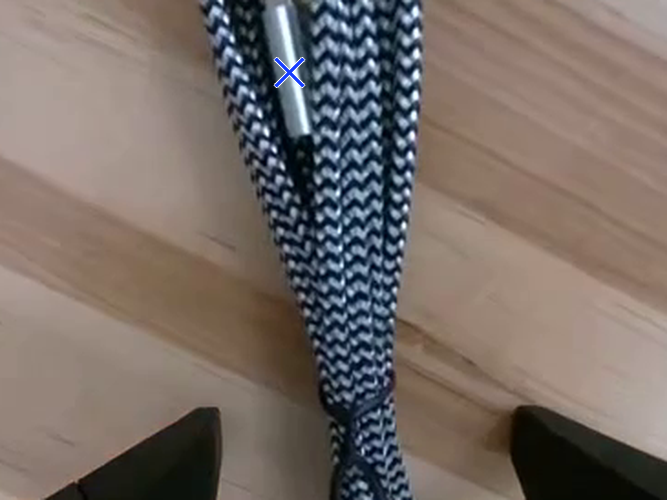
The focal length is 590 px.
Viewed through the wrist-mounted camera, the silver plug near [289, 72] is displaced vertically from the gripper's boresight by 60 millimeters up.
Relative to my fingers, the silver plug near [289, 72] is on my left.
